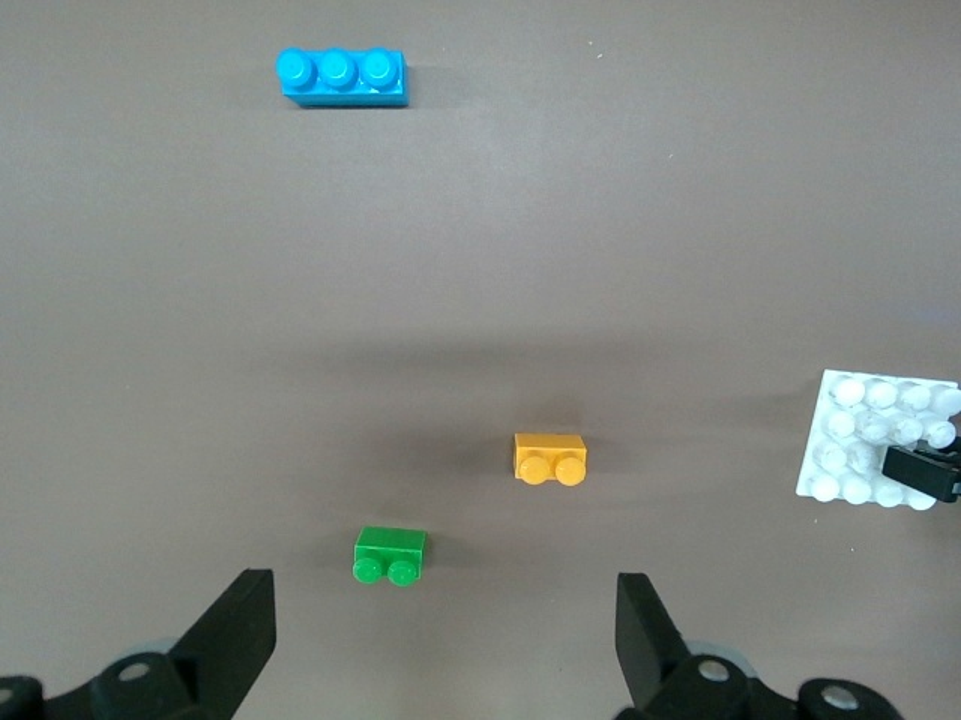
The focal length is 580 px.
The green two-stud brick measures 6.4 cm across.
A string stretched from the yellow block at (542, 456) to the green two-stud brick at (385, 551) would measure 17.3 cm.
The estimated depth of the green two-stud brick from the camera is 54.1 cm.
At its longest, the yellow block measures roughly 6.2 cm.
